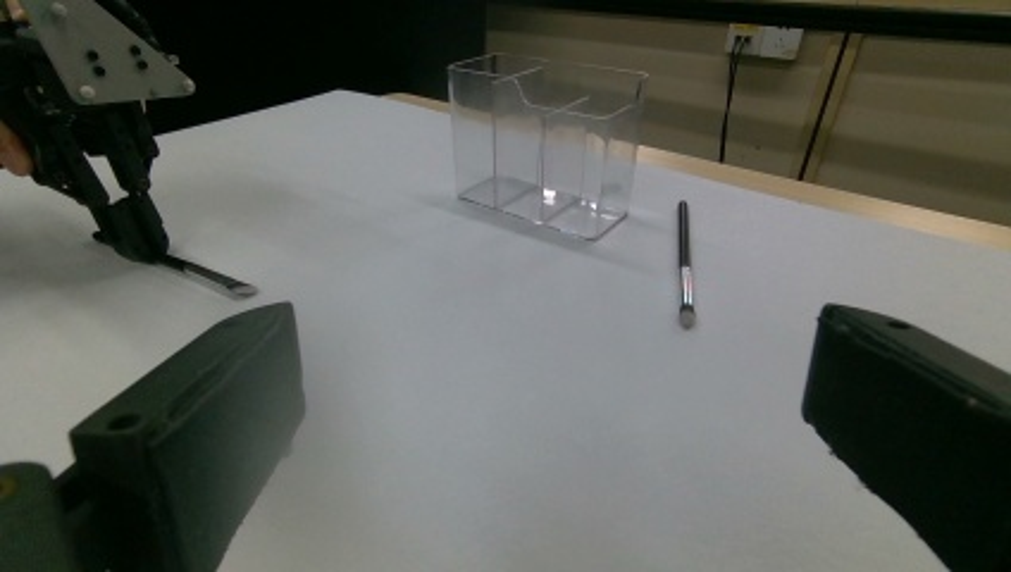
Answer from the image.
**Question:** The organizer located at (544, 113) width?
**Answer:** 13.0 centimetres

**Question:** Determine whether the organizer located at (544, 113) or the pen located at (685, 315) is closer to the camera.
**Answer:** The pen

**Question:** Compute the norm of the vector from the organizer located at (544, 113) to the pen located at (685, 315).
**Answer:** 15.2 centimetres

